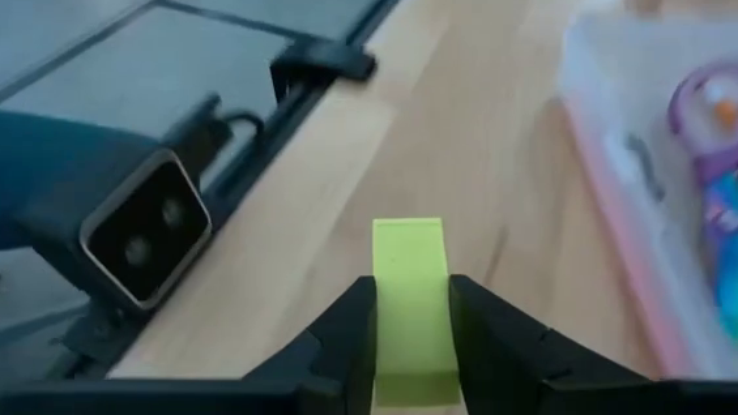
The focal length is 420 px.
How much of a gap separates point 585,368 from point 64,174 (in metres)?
0.151

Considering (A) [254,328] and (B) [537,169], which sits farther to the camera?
(B) [537,169]

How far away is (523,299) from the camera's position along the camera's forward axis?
159mm

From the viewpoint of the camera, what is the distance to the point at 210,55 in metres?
1.738

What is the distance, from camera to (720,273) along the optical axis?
15.4 centimetres

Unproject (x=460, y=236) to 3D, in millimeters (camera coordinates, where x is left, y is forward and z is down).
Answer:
(-38, 177, 12)

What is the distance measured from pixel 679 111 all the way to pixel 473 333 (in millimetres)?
212

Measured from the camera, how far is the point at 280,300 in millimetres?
158

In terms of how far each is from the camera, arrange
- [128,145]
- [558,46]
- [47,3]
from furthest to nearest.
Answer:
[47,3]
[558,46]
[128,145]

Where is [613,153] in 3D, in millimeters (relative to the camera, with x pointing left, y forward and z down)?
(-117, 201, -26)

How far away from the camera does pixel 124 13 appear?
196.1 cm

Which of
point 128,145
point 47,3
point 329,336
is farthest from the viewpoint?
point 47,3

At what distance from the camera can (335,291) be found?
6.33 inches

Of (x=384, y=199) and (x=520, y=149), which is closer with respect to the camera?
(x=384, y=199)

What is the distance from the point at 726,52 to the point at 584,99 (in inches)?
3.33

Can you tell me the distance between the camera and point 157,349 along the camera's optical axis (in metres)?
0.146

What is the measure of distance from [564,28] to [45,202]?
30.8 centimetres

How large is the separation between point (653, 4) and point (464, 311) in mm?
342

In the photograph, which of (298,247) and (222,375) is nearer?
(222,375)

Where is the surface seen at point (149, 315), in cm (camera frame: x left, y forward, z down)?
(7.9, 15.1, 3.9)

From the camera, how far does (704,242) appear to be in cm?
16.7

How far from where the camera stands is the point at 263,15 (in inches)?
76.50

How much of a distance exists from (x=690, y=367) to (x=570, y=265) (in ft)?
0.166
